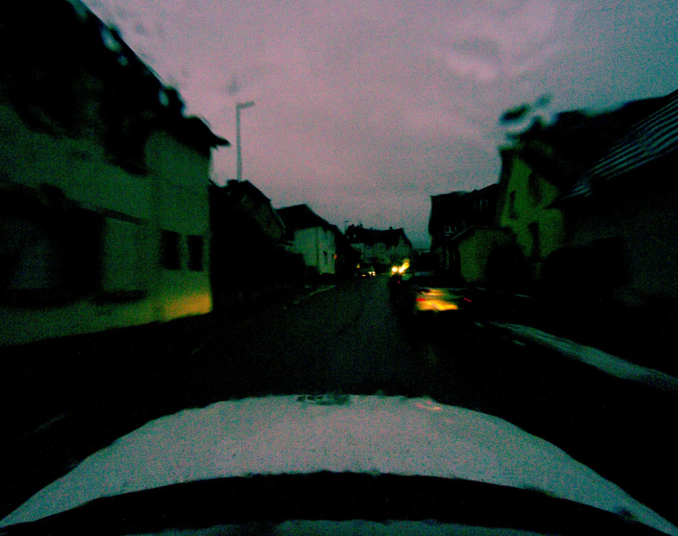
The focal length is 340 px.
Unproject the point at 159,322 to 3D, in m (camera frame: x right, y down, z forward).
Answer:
(-4.56, 1.37, 8.37)

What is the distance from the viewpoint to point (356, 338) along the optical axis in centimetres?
757

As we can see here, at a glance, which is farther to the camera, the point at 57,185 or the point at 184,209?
the point at 184,209

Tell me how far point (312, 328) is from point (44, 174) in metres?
6.33

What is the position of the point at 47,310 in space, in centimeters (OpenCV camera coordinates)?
(-504, 73, 557)

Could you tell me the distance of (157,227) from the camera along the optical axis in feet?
27.8

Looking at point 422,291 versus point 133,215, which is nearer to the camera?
point 133,215

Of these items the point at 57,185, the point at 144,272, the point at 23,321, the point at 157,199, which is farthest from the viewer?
the point at 157,199

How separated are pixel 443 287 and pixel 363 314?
318 centimetres

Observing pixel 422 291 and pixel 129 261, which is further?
pixel 422 291

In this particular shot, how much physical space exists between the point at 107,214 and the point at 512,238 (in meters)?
20.1

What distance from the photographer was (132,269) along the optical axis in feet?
25.0

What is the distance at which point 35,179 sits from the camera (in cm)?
543

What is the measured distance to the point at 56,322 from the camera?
18.8 ft

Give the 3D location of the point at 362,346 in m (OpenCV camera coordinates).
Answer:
(0.44, 1.54, 6.76)

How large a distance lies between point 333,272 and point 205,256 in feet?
94.1

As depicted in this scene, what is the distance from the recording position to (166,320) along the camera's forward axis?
8.78 m

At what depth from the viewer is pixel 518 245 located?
17.1 meters

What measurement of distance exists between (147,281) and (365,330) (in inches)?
217

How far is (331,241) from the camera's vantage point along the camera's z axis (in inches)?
1518

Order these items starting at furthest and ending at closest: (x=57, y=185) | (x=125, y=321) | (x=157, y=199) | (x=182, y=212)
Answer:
1. (x=182, y=212)
2. (x=157, y=199)
3. (x=125, y=321)
4. (x=57, y=185)

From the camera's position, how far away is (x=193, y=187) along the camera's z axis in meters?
10.2

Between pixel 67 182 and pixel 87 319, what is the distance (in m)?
2.59
